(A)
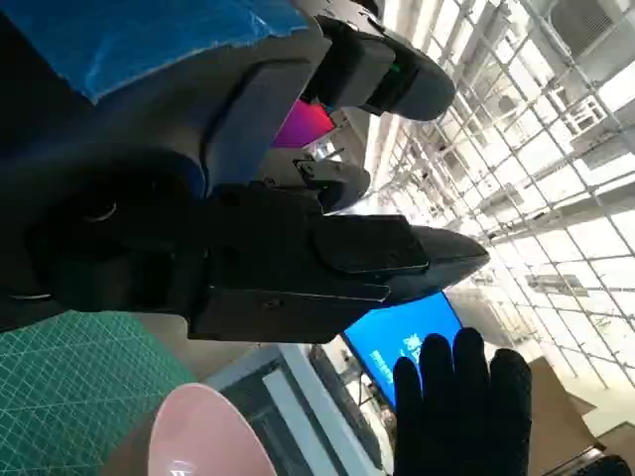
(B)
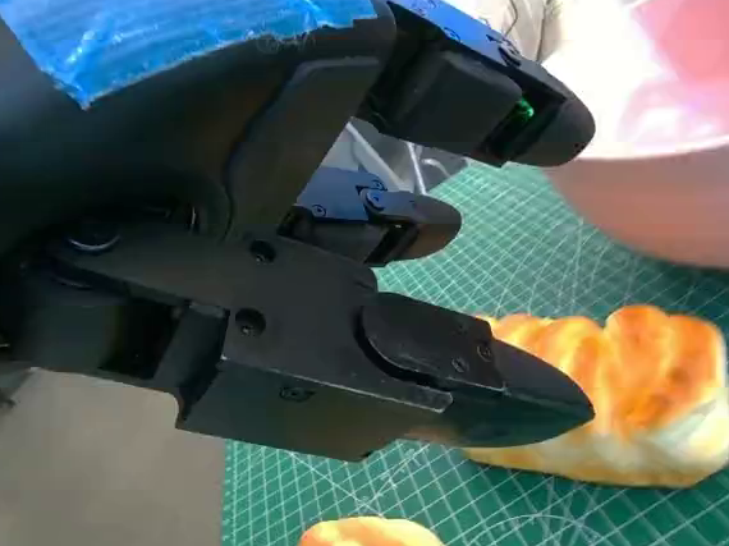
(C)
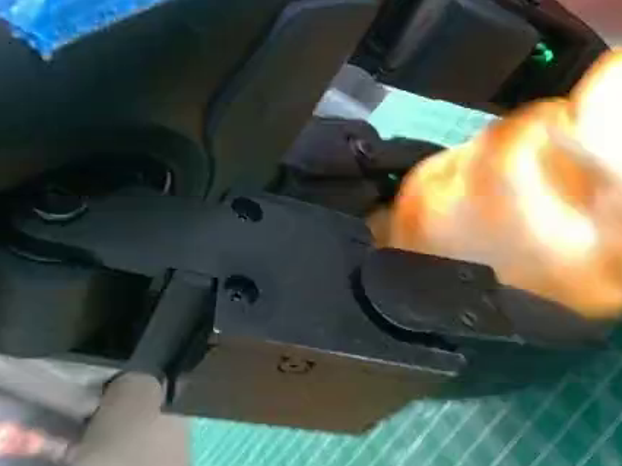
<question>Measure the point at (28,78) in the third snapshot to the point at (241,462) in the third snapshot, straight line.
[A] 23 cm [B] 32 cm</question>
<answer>[A] 23 cm</answer>
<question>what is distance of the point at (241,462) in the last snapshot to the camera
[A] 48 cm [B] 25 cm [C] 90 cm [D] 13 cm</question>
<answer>[B] 25 cm</answer>
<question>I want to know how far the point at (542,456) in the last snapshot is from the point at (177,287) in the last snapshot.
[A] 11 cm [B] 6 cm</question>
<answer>[A] 11 cm</answer>
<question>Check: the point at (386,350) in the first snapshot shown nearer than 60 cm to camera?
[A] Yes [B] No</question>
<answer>[B] No</answer>
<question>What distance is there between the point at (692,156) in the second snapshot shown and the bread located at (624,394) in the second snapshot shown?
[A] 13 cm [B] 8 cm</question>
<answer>[B] 8 cm</answer>
